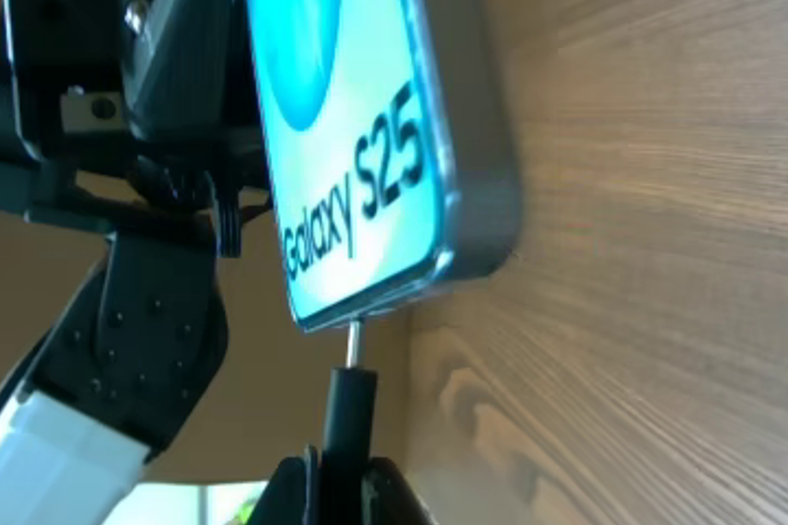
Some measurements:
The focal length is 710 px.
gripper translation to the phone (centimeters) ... right 0.5 / up 5.1 / back 0.8
